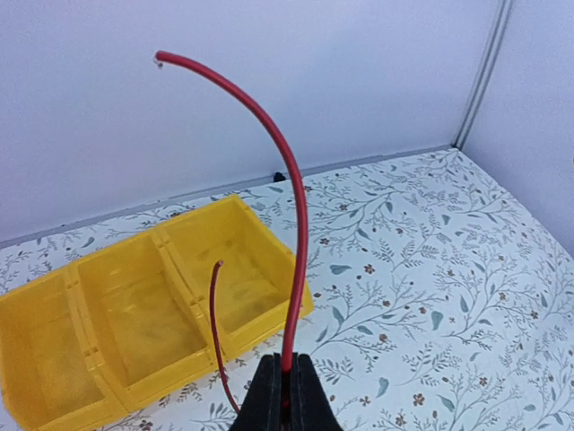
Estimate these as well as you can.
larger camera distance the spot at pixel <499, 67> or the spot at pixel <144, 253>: spot at pixel <499, 67>
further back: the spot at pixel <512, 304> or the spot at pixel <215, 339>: spot at pixel <512, 304>
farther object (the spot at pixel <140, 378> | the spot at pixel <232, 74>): spot at pixel <232, 74>
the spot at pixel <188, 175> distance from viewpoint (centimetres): 52
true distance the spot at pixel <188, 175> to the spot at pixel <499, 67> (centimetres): 79
